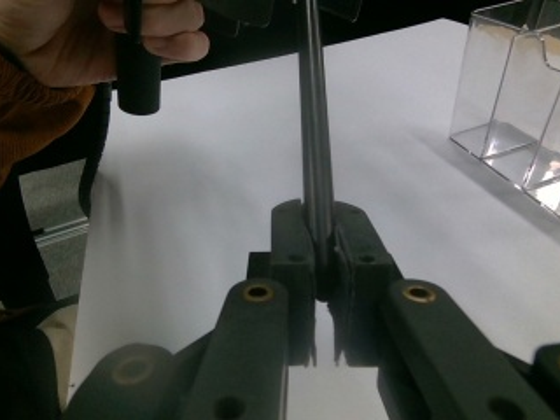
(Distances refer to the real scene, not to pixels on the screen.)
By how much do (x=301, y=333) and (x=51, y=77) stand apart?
240 mm

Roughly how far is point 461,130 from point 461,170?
3.8 centimetres

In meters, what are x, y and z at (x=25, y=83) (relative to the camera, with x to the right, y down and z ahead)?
(-0.160, -0.080, 0.237)

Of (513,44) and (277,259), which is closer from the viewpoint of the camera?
(277,259)

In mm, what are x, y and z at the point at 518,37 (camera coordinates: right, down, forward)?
(145, -105, 229)

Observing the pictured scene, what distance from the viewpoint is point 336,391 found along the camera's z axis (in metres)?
0.18

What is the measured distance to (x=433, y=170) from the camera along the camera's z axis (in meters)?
0.29

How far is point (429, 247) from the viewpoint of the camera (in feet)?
0.78

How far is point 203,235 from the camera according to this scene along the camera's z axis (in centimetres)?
27.2

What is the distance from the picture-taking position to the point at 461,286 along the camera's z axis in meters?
0.21

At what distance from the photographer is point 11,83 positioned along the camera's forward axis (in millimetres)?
234

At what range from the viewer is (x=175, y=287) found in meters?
0.24

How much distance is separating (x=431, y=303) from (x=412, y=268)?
0.560 ft

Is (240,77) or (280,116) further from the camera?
(240,77)

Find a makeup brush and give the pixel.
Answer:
[310,132]

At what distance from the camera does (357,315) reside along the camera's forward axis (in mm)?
77

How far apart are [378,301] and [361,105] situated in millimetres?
341
